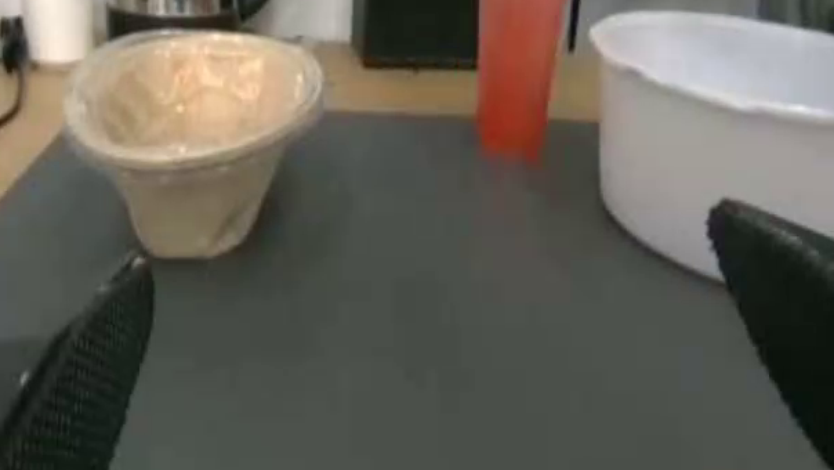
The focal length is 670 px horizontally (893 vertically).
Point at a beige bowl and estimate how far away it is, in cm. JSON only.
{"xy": [189, 116], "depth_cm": 48.2}
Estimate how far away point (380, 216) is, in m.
0.447
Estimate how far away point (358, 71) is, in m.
0.762
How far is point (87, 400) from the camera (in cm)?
9.0
